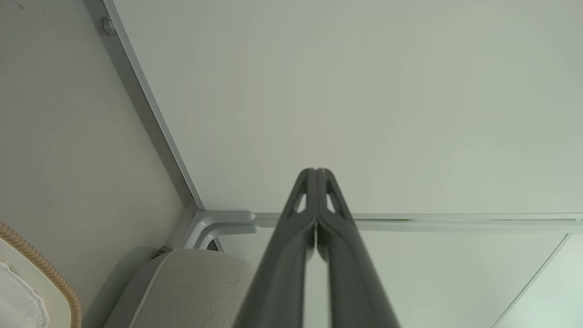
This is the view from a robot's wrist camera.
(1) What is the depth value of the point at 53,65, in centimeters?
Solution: ~50.5 cm
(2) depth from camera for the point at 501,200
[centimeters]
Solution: ~71.5 cm
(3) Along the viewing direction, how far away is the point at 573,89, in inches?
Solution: ~20.1 in
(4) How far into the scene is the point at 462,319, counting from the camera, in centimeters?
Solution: ~114.3 cm
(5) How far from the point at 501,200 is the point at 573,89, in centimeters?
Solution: ~32.5 cm
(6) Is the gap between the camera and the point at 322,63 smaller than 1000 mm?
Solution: yes
